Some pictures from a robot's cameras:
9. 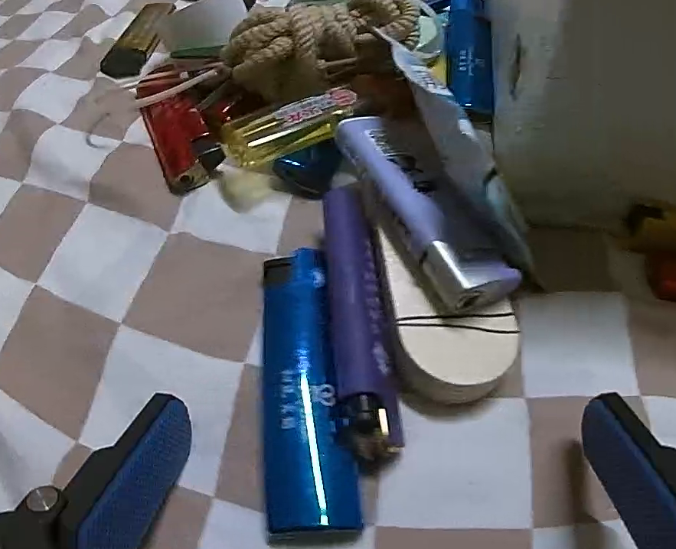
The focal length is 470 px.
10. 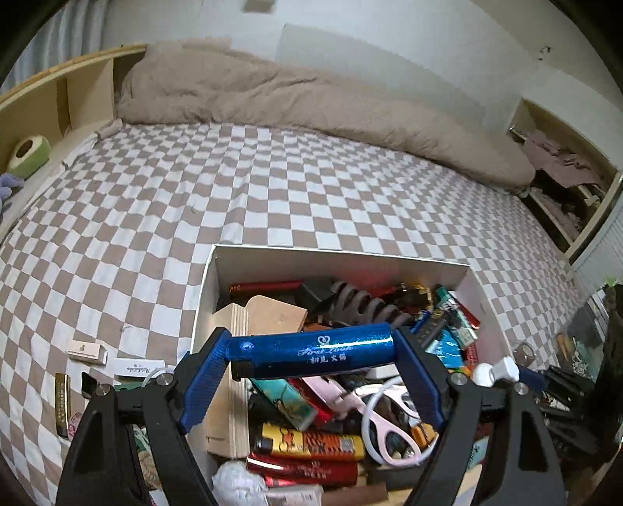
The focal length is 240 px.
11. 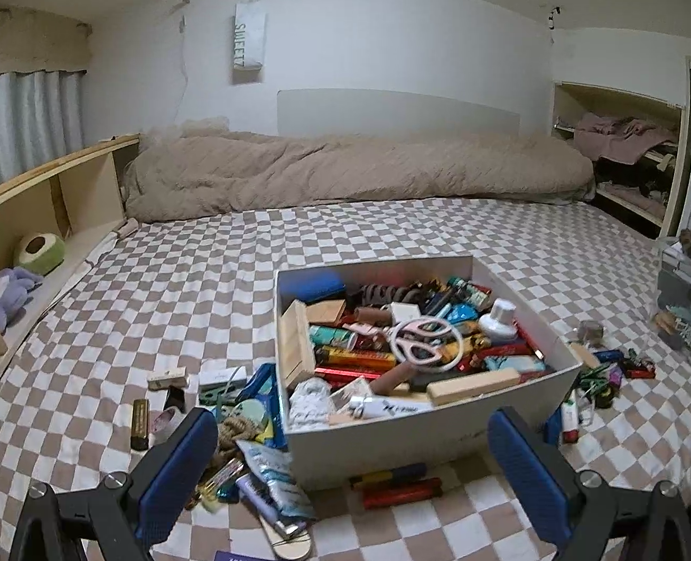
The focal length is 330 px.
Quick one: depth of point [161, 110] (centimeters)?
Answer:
105.5 centimetres
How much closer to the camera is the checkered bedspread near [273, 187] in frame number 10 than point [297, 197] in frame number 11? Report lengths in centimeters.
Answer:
58.3 centimetres
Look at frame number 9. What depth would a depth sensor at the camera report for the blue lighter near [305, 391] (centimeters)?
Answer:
11.1 centimetres
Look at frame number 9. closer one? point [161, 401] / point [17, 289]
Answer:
Point [161, 401]
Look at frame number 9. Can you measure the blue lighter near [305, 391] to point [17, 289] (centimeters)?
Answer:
10.6 centimetres
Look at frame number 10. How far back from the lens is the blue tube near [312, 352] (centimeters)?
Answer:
10.1 centimetres
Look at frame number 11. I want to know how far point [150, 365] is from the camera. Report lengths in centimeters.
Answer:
41.1 centimetres
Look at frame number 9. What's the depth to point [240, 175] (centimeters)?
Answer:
17.1 centimetres
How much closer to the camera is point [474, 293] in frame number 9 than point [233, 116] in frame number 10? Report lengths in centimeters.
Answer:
51.0 centimetres
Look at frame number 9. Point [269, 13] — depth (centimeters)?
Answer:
16.2 centimetres
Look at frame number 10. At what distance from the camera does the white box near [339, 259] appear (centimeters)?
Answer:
22.5 centimetres
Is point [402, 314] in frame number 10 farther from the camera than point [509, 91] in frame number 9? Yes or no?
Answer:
Yes
